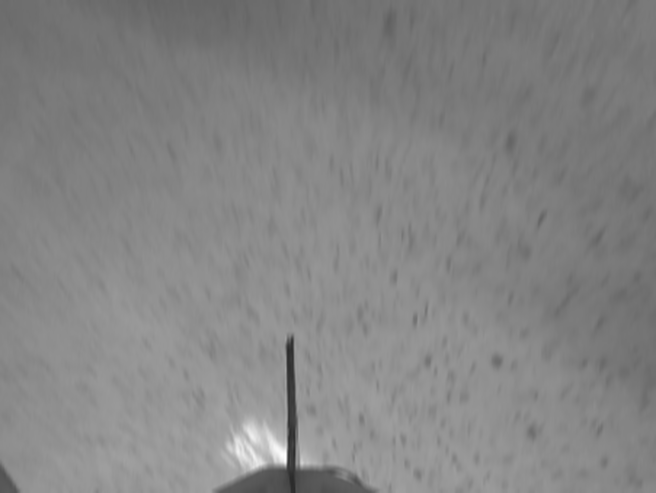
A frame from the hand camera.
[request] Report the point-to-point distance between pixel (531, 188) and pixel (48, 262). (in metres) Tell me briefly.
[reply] Going straight from pixel (531, 188) to pixel (48, 262) covers 0.24 metres.
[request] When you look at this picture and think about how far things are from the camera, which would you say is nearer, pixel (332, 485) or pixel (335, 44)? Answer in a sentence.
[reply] Of pixel (332, 485) and pixel (335, 44), the lower depth value goes to pixel (332, 485).
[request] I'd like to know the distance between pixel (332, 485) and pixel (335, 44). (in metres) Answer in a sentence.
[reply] The real-world distance between pixel (332, 485) and pixel (335, 44) is approximately 0.20 metres.
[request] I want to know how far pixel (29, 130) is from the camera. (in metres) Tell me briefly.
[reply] The camera depth at pixel (29, 130) is 0.33 metres.
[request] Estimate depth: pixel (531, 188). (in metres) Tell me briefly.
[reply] From the lens, pixel (531, 188) is about 0.19 metres away.
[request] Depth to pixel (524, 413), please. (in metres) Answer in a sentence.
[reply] From the viewpoint of this photo, pixel (524, 413) is 0.18 metres away.
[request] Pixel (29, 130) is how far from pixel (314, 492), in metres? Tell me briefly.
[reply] The 3D distance between pixel (314, 492) and pixel (29, 130) comes to 0.33 metres.
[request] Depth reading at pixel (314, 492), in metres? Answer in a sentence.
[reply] From where the picture was taken, pixel (314, 492) is about 0.08 metres away.
